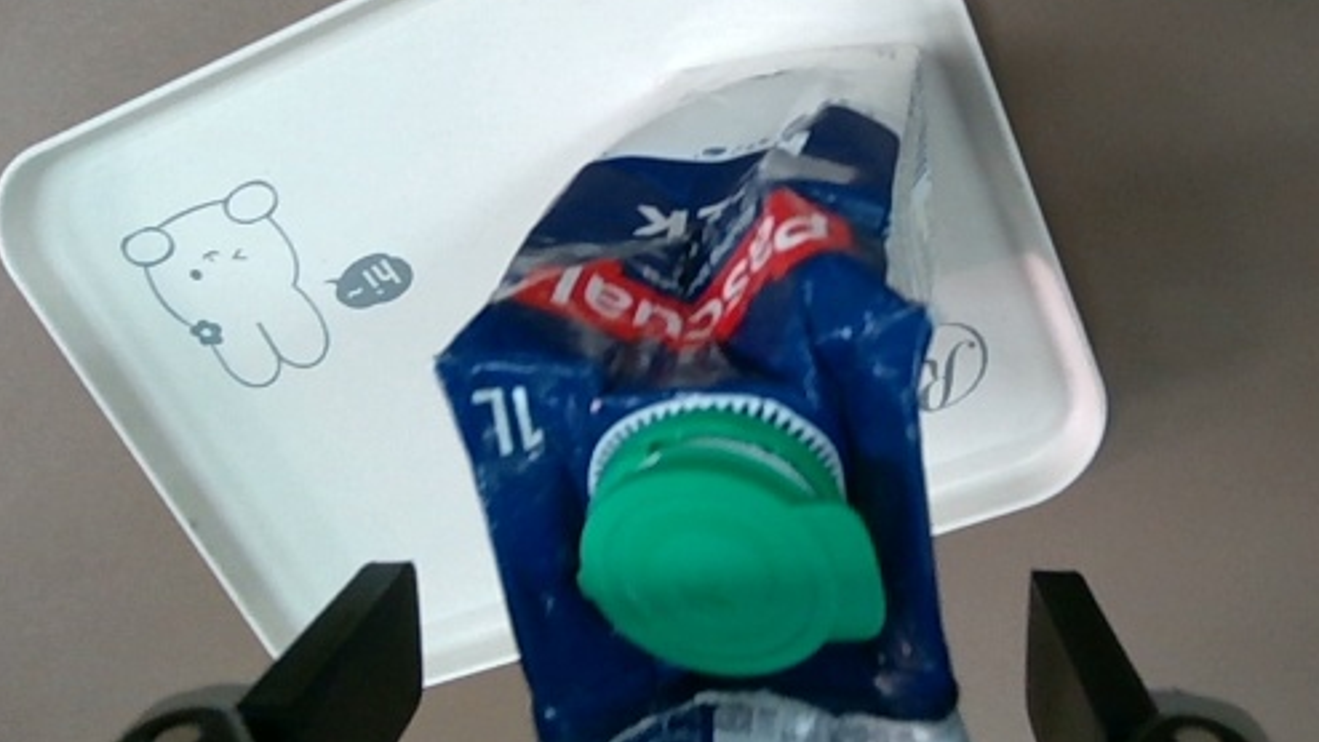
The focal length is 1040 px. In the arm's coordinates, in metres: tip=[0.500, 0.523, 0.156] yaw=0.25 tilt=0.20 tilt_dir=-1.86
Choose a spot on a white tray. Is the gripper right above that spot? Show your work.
White tray: pixel (412, 121)
Spot straight below the gripper: (734, 596)
Offset right in the image: about -0.119 m
Offset up in the image: about 0.046 m
Image right, in the arm's axes = (cos(yaw), sin(yaw)) = (cos(0.25), sin(0.25)) = (0.969, 0.247)
Image up, in the arm's axes = (-sin(yaw), cos(yaw)) = (-0.247, 0.969)
Move = offset right * image right + offset up * image up = -0.119 * (0.969, 0.247) + 0.046 * (-0.247, 0.969) = (-0.127, 0.015) m
Target = tip + move = (0.500, 0.523) + (-0.127, 0.015) = (0.373, 0.538) m
Distance to move = sqrt((-0.127)^2 + 0.015^2) = 0.128 m
Lined up (within 0.02 m)? 0.128 >= 0.02, so no
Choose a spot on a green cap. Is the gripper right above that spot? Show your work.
Green cap: pixel (727, 551)
Spot straight below the gripper: (734, 596)
Offset right in the image: about 0.007 m
Offset up in the image: about 0.037 m
Image right, in the arm's axes = (cos(yaw), sin(yaw)) = (cos(0.25), sin(0.25)) = (0.969, 0.247)
Image up, in the arm's axes = (-sin(yaw), cos(yaw)) = (-0.247, 0.969)
Move = offset right * image right + offset up * image up = 0.007 * (0.969, 0.247) + 0.037 * (-0.247, 0.969) = (-0.002, 0.038) m
Target = tip + move = (0.500, 0.523) + (-0.002, 0.038) = (0.498, 0.561) m
Distance to move = sqrt((-0.002)^2 + 0.038^2) = 0.038 m
Lined up (within 0.02 m)? 0.038 >= 0.02, so no
